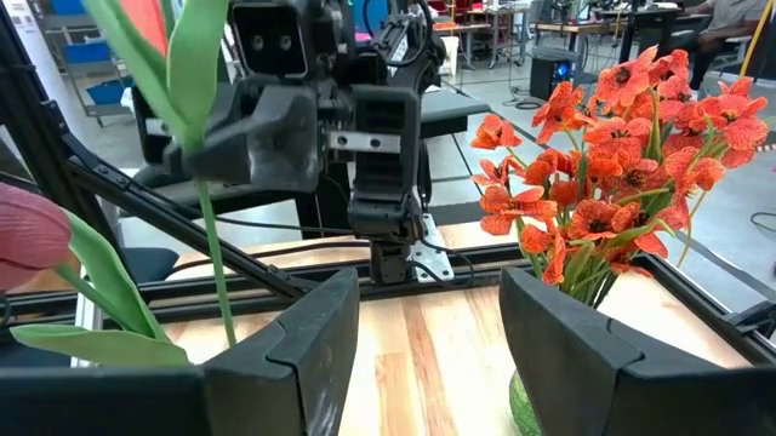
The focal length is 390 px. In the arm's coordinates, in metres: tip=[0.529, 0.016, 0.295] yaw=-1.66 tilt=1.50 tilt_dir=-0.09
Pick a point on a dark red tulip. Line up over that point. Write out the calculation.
Dark red tulip: pixel (33, 219)
Spot straight below the gripper: below the image
Offset right in the image ≈ -0.124 m
Offset up in the image ≈ 0.020 m
Image right, in the arm's axes = (cos(yaw), sin(yaw)) = (cos(-1.66), sin(-1.66)) = (-0.089, -0.996)
Image up, in the arm's axes = (-sin(yaw), cos(yaw)) = (0.996, -0.089)
Move = offset right × image right + offset up × image up = -0.124 × (-0.089, -0.996) + 0.020 × (0.996, -0.089) = (0.031, 0.122) m
Goal = tip + move = (0.529, 0.016) + (0.031, 0.122) = (0.560, 0.138) m
Length of the move = √(0.031² + 0.122²) = 0.126 m
Lined up already (within 0.02 m)? 0.126 ≥ 0.02, so no
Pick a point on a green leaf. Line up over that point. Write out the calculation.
Green leaf: pixel (106, 346)
Spot straight below the gripper: below the image
Offset right in the image ≈ -0.132 m
Offset up in the image ≈ 0.030 m
Image right, in the arm's axes = (cos(yaw), sin(yaw)) = (cos(-1.66), sin(-1.66)) = (-0.089, -0.996)
Image up, in the arm's axes = (-sin(yaw), cos(yaw)) = (0.996, -0.089)
Move = offset right × image right + offset up × image up = -0.132 × (-0.089, -0.996) + 0.030 × (0.996, -0.089) = (0.042, 0.129) m
Goal = tip + move = (0.529, 0.016) + (0.042, 0.129) = (0.571, 0.145) m
Length of the move = √(0.042² + 0.129²) = 0.136 m
Lined up already (within 0.02 m)? 0.136 ≥ 0.02, so no
